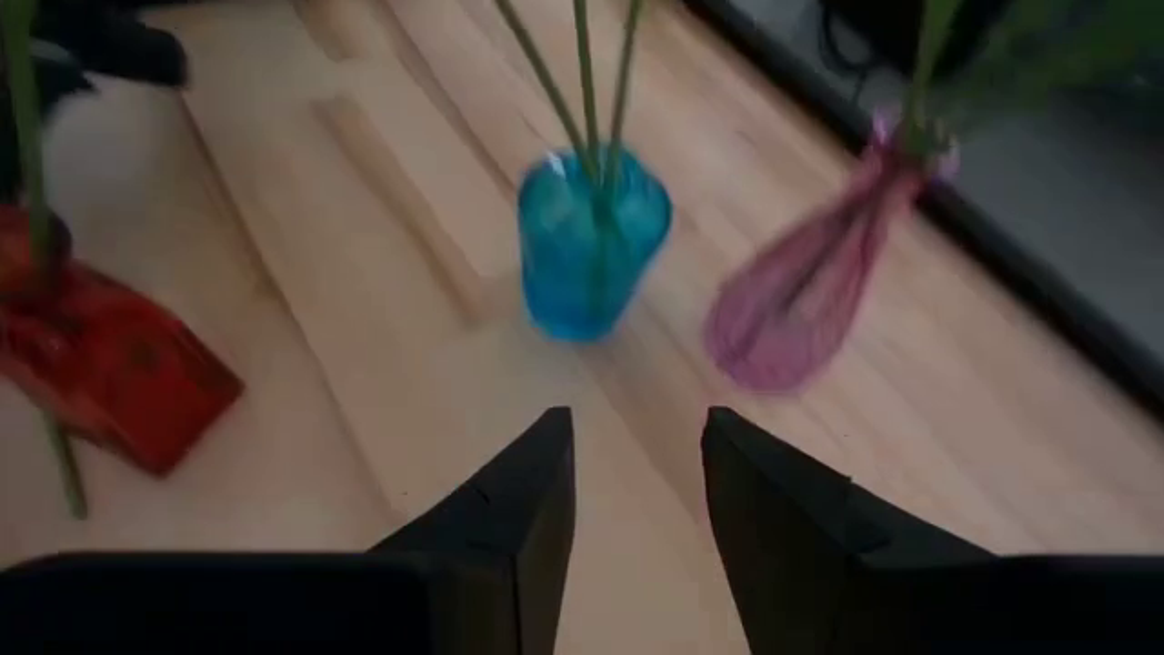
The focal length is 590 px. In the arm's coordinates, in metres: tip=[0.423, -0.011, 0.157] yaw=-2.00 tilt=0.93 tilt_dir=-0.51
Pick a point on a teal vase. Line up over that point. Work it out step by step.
Teal vase: at (592, 235)
Where the gripper would land: (566, 586)
Offset right in the picture ≈ 0.001 m
Offset up in the picture ≈ 0.126 m
Picture right, in the arm's axes = (cos(yaw), sin(yaw)) = (cos(-2.00), sin(-2.00)) = (-0.416, -0.909)
Picture up, in the arm's axes = (-sin(yaw), cos(yaw)) = (0.909, -0.416)
Move = offset right × picture right + offset up × picture up = 0.001 × (-0.416, -0.909) + 0.126 × (0.909, -0.416) = (0.114, -0.053) m
New position = tip + move = (0.423, -0.011) + (0.114, -0.053) = (0.537, -0.064) m
Distance to move = √(0.114² + (-0.053)²) = 0.126 m
Already lined up (within 0.02 m)? 0.126 ≥ 0.02, so no
